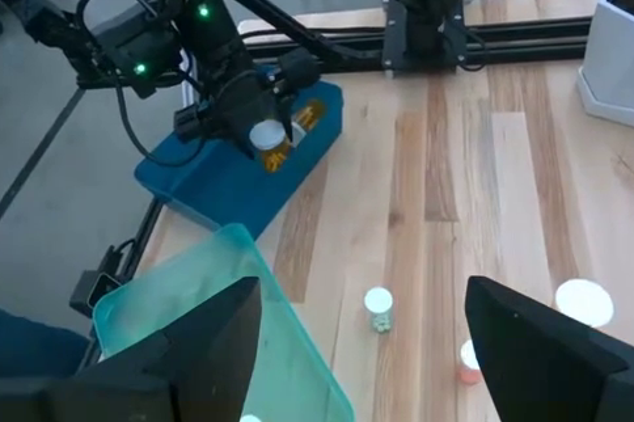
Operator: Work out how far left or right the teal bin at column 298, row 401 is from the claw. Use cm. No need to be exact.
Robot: 3 cm to the left
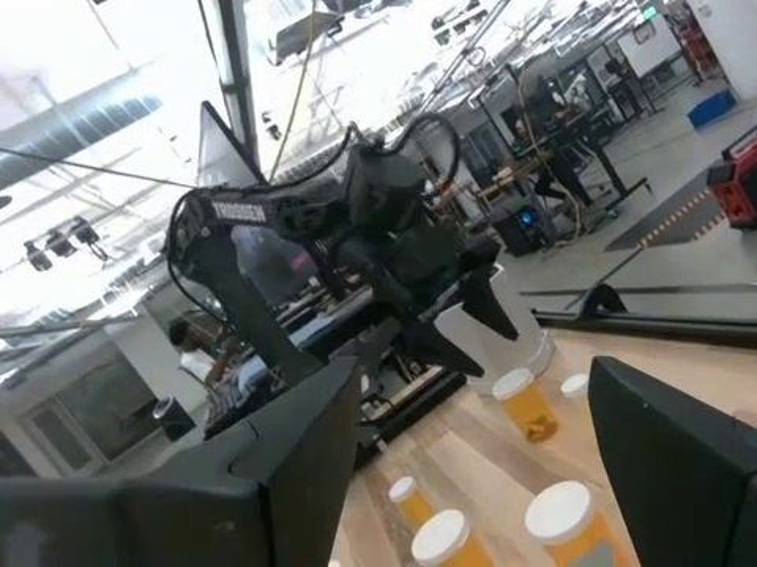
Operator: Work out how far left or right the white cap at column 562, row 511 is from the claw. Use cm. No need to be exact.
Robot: 8 cm to the right
